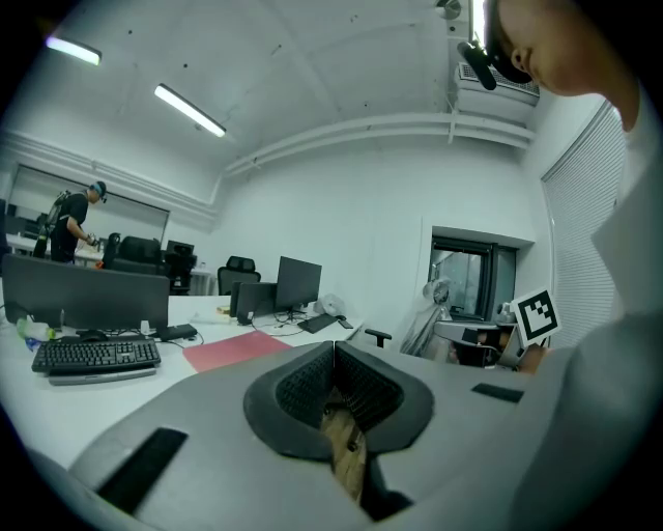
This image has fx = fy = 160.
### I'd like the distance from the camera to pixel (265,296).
106 cm

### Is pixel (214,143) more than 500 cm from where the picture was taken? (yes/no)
no

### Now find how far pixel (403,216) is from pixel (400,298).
85 cm

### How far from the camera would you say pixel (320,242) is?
191 cm

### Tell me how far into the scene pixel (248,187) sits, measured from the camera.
278 cm

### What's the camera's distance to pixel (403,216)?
153 cm

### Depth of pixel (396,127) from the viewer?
139 cm

